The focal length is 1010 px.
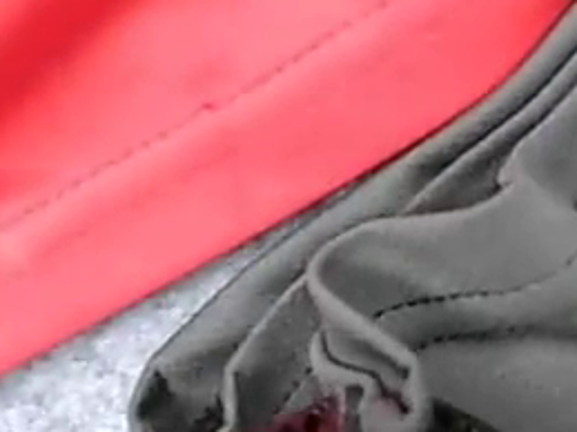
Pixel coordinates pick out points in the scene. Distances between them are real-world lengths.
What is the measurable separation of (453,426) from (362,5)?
5.2 cm

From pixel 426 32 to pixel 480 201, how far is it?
0.023 metres

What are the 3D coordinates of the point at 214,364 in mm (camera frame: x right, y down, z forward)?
(-10, 21, 142)

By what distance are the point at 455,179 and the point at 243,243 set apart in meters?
0.030

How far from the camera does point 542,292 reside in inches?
5.17

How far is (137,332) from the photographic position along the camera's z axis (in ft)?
0.482

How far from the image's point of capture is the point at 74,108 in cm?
12.8

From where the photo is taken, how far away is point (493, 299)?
0.435 feet

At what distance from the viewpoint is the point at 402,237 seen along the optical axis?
0.129 m

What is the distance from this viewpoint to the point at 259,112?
0.420 feet

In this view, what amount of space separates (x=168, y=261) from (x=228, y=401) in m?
0.021

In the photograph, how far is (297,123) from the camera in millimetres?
129

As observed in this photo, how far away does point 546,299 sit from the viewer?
0.132 meters

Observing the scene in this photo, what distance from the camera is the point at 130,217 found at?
0.134 metres

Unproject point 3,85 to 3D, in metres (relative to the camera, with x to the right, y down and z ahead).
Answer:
(-0.032, -0.015, 0.123)

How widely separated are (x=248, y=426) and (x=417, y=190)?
0.133 ft

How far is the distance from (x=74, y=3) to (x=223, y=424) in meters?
0.059

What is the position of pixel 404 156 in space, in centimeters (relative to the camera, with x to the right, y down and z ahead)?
(1.5, -0.8, 13.1)
